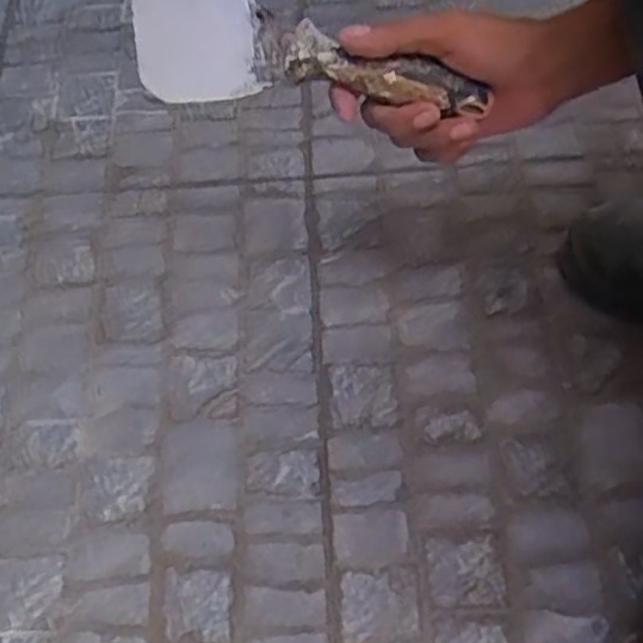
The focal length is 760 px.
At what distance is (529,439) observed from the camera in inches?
21.74

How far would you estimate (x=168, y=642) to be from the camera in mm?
498

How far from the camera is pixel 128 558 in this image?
52.2cm

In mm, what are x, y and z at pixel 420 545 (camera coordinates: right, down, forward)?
(68, 153, 523)

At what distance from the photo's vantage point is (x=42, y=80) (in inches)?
28.20

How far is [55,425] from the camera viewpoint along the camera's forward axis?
1.856 ft

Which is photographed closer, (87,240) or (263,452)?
(263,452)

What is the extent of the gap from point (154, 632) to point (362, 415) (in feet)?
0.671

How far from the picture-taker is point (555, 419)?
21.90 inches

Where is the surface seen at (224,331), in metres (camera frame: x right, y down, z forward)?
(-0.076, 0.008, 0.601)

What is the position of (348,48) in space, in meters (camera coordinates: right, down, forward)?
(0.015, -0.150, 0.418)

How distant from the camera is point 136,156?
0.677m

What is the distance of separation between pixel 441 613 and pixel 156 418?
24.3 cm

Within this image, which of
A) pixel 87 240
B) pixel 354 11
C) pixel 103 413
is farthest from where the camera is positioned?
pixel 354 11

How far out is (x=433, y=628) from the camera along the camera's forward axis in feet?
1.642

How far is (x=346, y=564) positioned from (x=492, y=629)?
102mm

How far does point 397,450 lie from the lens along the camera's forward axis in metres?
0.553

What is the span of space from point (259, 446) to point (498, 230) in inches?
10.29

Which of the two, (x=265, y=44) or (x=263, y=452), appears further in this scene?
(x=263, y=452)

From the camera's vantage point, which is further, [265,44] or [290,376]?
[290,376]

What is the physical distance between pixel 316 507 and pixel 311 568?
4.1 cm

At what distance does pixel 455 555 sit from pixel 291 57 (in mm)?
338

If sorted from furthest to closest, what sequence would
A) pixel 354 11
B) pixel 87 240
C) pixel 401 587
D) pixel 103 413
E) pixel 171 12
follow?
1. pixel 354 11
2. pixel 87 240
3. pixel 103 413
4. pixel 401 587
5. pixel 171 12
